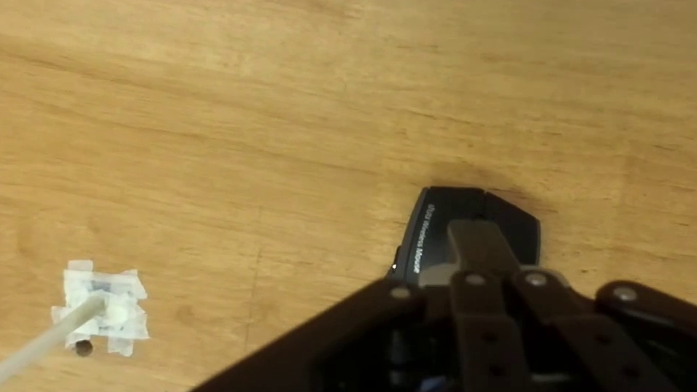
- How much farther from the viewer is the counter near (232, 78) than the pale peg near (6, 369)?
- It's 1.6 inches deeper.
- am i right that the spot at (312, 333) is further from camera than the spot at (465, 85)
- no
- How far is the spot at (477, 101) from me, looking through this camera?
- The depth is 9.4 inches.
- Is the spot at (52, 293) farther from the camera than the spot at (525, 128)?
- yes
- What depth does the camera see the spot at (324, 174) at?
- I'd estimate 9.8 inches.
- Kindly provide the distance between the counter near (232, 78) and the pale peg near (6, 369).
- The distance is about 5.8 inches.
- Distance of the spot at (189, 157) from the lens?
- 10.1 inches from the camera.
